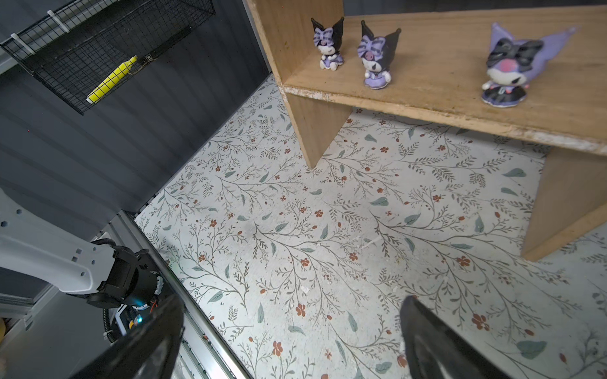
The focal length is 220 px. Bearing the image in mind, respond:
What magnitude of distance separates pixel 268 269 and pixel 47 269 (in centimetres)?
31.0

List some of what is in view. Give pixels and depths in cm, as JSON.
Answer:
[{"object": "bench", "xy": [295, 229], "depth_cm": 45.2}]

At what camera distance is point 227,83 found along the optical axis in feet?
2.487

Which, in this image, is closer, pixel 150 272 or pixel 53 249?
pixel 53 249

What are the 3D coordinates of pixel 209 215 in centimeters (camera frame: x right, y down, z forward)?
(-23.3, 6.0, 53.0)

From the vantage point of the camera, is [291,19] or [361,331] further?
[361,331]

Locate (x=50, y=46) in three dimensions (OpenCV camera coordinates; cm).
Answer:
(-50.4, -26.8, 39.8)

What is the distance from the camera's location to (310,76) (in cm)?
33.6

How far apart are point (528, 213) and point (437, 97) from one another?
0.267m

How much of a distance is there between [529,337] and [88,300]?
0.635 m

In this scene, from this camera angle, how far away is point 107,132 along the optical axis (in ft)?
1.791

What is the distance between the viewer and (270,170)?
0.555 m

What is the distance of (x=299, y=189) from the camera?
19.74 inches

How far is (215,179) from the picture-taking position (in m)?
0.592

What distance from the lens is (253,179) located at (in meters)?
0.555

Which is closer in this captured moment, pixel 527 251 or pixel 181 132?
pixel 527 251

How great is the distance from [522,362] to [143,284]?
588 mm

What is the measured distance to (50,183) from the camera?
0.496 meters
